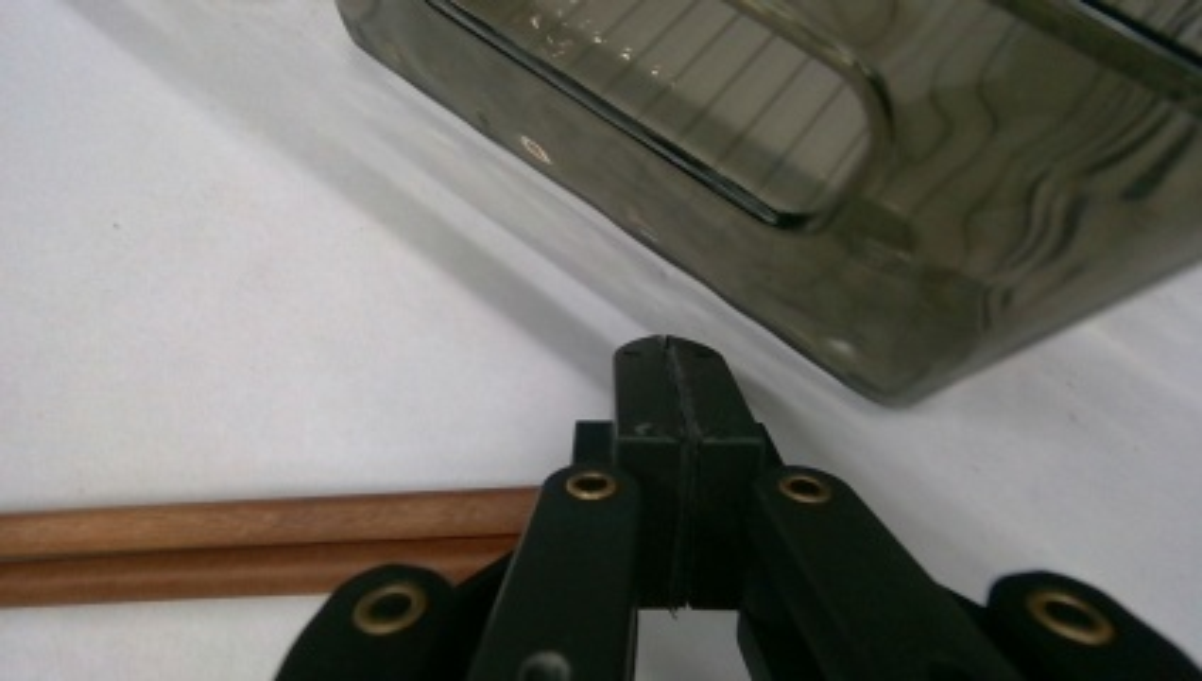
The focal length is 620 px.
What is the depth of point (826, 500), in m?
0.067
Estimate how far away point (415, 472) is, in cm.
10.8
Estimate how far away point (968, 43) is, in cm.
5.8
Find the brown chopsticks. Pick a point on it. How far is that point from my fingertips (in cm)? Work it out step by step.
Where the fingertips would meet: pixel (649, 376), depth ≈ 11.2 cm
Brown chopsticks: pixel (256, 546), depth ≈ 10.3 cm
Ahead = object depth - fingertip depth = 10.3 - 11.2 = -0.9 cm
Right of the fingertips ≈ -6.7 cm
Down from the fingertips ≈ 2.8 cm
Straight-line distance = sqrt(ahead^2 + right^2 + down^2) = sqrt((-0.9)^2 + (-6.7)^2 + 2.8^2) = 7.3 cm
